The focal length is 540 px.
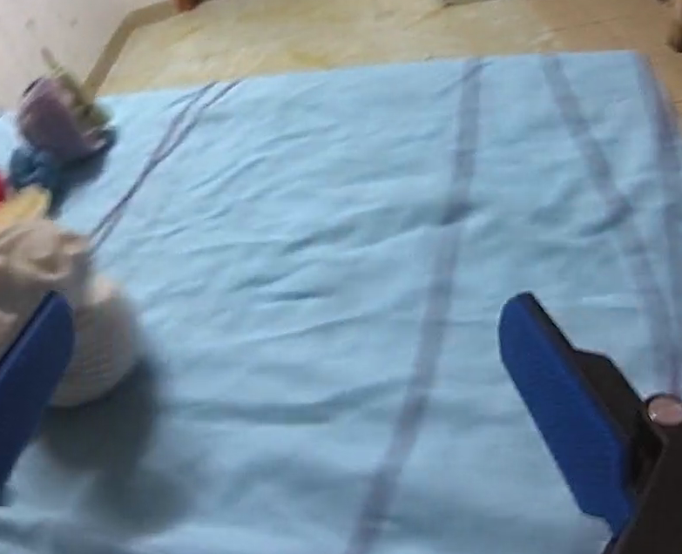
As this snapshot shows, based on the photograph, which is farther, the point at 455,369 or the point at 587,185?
the point at 587,185

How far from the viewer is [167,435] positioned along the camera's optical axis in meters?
0.176

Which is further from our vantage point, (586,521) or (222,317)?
(222,317)

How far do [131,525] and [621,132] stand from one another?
0.250 metres

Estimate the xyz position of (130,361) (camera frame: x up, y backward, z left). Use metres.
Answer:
(-0.033, -0.183, 0.075)

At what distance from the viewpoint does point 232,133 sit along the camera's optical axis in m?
0.276

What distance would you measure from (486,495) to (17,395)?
124mm

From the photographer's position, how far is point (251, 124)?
276mm

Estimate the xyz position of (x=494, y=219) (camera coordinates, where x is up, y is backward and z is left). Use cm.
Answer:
(2.1, -20.5, -6.0)

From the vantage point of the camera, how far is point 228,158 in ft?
0.869

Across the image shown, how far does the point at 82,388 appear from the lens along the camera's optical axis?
17.1cm

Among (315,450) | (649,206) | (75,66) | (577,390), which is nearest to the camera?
(577,390)

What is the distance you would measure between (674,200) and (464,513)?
144 millimetres

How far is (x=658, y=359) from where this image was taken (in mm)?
155

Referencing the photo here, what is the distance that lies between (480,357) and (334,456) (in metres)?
0.056

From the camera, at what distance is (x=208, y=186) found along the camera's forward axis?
25.5cm

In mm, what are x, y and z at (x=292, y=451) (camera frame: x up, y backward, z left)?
(-57, -166, 14)

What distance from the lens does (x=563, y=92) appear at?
240mm

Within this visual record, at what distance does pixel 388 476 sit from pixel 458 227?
0.100m

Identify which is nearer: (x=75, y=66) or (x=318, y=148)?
(x=318, y=148)

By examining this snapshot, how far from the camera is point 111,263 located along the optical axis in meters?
0.235

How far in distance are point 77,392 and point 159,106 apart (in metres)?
0.209

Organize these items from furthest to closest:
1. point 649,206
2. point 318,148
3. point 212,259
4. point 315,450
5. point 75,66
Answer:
point 75,66
point 318,148
point 212,259
point 649,206
point 315,450
